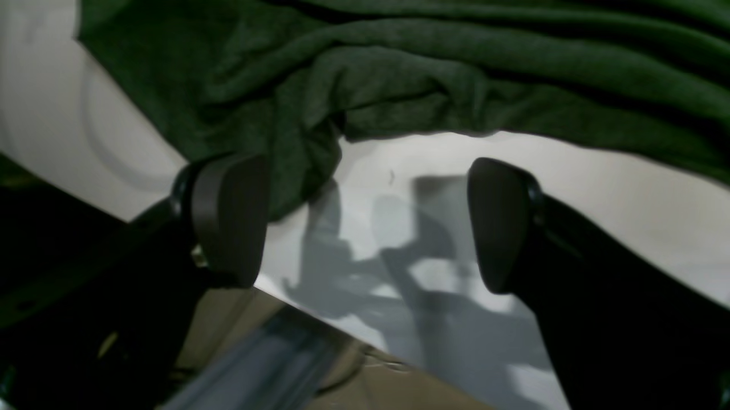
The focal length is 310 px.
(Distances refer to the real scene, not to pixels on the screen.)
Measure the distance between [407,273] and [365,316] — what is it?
0.040 m

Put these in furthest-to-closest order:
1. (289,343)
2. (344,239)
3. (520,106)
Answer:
(289,343), (344,239), (520,106)

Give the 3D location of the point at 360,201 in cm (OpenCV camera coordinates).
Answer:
(-0.3, -0.2, 16.3)

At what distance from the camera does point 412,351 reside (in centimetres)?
17.3

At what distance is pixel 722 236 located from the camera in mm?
111

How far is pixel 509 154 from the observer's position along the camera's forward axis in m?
0.131

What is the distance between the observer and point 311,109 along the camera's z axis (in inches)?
6.00

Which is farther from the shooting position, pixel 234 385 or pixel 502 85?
pixel 234 385

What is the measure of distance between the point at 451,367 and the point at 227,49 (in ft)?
0.686

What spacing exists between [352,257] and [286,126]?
3.13 inches

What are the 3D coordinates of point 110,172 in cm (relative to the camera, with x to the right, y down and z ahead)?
(-19.9, -2.6, 24.2)

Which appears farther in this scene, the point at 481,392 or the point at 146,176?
the point at 146,176

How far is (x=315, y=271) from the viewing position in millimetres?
187

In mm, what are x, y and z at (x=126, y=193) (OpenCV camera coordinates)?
(-185, -9, 240)

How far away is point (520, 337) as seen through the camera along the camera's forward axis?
5.80 inches

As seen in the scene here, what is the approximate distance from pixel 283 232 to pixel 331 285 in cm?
4.3

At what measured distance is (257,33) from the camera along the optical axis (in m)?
0.158

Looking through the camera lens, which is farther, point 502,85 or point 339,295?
point 339,295

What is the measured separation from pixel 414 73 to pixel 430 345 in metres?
0.137

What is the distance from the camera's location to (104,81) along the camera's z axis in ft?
0.711

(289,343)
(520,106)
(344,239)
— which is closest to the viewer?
(520,106)

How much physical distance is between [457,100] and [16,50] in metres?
0.355

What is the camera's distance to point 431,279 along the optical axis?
15.8cm
